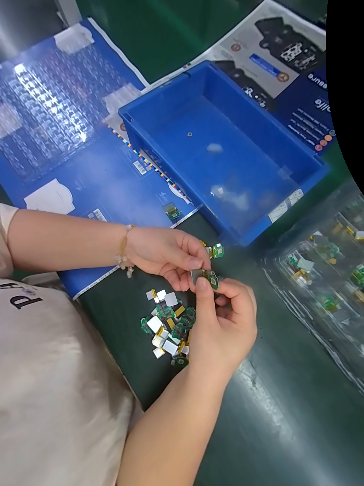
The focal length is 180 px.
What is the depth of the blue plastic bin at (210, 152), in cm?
32.5
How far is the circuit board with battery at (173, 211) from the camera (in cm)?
32.1
